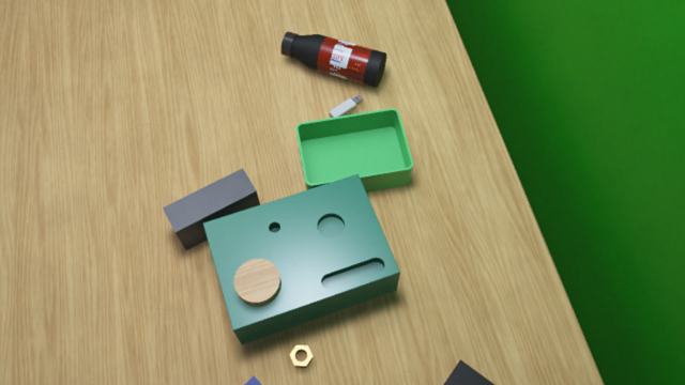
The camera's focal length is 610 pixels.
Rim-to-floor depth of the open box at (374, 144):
3 centimetres
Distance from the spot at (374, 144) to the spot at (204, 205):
21 centimetres
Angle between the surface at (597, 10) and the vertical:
0 degrees
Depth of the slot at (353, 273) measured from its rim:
1 centimetre
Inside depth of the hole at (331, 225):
1 centimetre
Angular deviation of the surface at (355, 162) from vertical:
90 degrees
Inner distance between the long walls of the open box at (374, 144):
8 centimetres
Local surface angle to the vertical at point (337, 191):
90 degrees
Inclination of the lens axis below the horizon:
62 degrees
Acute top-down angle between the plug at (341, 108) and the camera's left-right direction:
38 degrees
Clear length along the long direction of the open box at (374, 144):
11 centimetres
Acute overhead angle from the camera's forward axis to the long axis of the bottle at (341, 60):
68 degrees
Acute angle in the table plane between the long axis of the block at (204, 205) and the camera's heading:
60 degrees
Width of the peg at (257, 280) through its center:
4 centimetres
